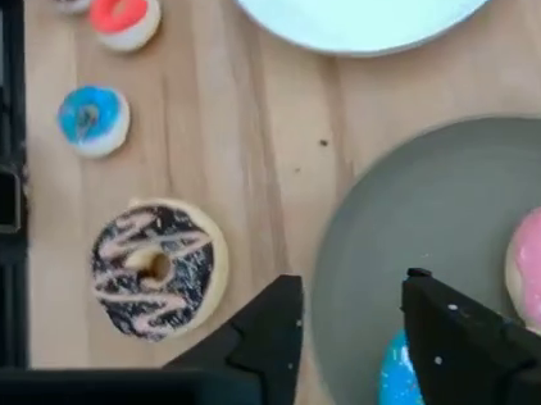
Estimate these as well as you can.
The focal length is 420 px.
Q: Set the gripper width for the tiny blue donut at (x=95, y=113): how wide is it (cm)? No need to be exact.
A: The tiny blue donut at (x=95, y=113) is approximately 5 cm in width.
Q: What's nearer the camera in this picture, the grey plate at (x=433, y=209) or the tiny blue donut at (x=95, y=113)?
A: Out of the grey plate at (x=433, y=209) and the tiny blue donut at (x=95, y=113), closest to the camera is the grey plate.
